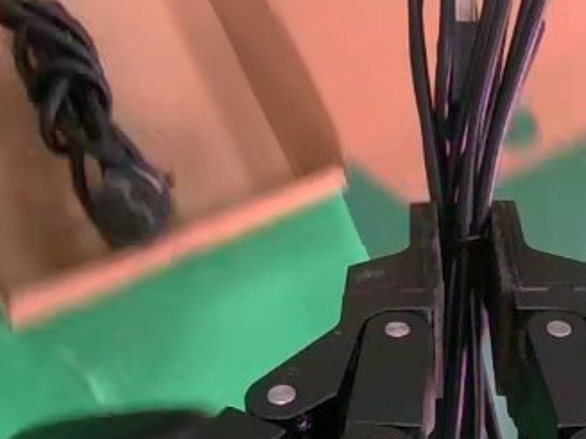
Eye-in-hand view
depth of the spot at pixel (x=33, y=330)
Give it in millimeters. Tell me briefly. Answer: Relative to the camera, the spot at pixel (x=33, y=330) sits at a depth of 401 mm.
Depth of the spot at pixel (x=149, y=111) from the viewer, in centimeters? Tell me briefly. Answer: The spot at pixel (x=149, y=111) sits 44.3 cm from the camera.
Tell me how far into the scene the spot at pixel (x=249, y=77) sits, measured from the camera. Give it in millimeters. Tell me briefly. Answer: The spot at pixel (x=249, y=77) is at a depth of 464 mm.
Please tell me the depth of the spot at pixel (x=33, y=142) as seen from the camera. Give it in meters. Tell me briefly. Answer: The distance from the camera to the spot at pixel (x=33, y=142) is 0.428 m.
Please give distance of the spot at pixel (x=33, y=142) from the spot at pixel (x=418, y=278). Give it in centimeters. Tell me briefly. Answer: Between the spot at pixel (x=33, y=142) and the spot at pixel (x=418, y=278), the distance is 34.0 cm.
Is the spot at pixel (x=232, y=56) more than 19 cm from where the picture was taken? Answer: Yep
